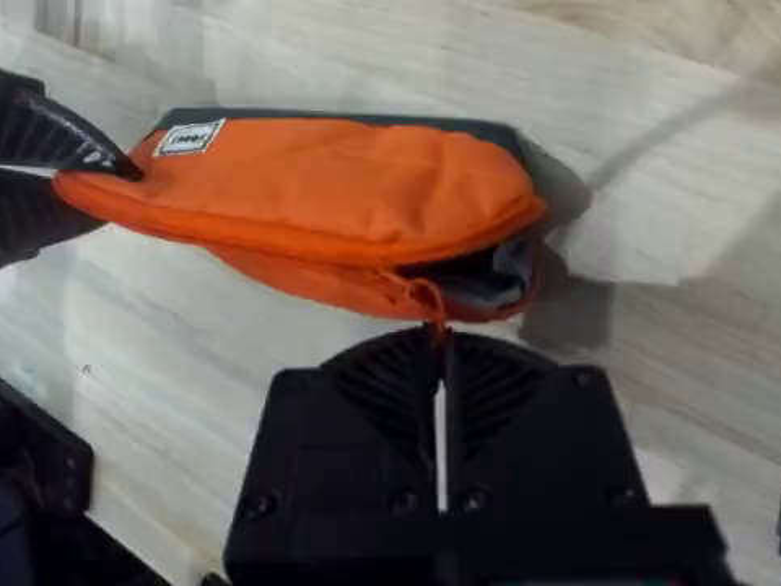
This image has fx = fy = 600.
Operator: Do you know how wide the bag located at (371, 210) is?
Robot: 0.081 metres
